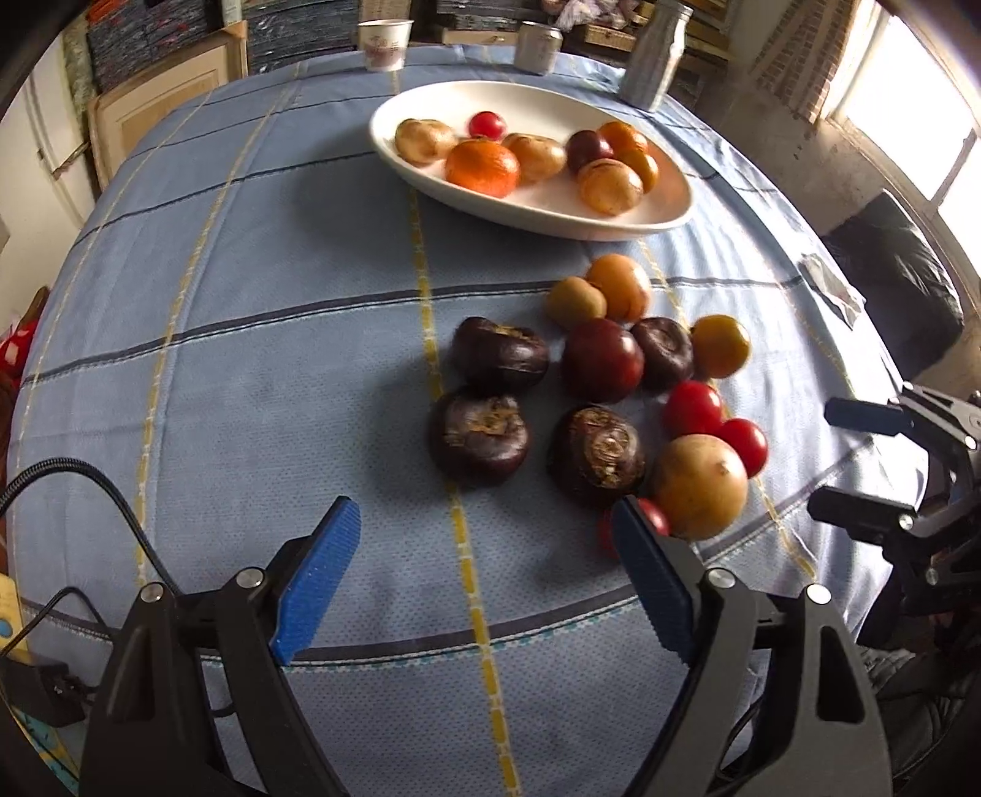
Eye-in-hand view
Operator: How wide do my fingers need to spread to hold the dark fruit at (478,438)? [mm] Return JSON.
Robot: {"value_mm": 39}
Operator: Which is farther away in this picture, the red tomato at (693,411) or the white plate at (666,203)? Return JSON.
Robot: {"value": "white plate"}
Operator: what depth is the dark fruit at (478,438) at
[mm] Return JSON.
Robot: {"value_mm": 140}
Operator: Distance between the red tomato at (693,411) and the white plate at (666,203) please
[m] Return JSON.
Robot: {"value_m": 0.188}
